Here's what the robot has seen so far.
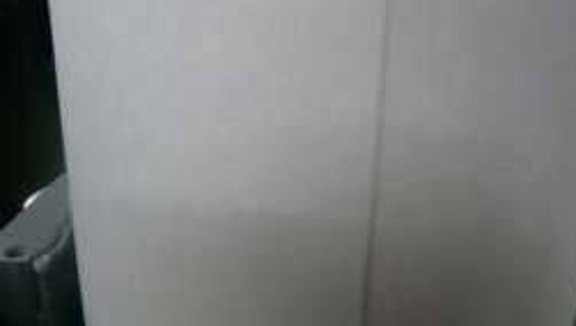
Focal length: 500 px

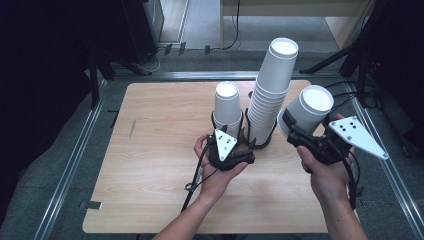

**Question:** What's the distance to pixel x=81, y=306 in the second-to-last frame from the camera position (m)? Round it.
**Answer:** Approx. 0.07 meters.

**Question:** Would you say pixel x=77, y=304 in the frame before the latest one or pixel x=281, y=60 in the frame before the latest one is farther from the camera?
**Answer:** Pixel x=77, y=304 in the frame before the latest one.

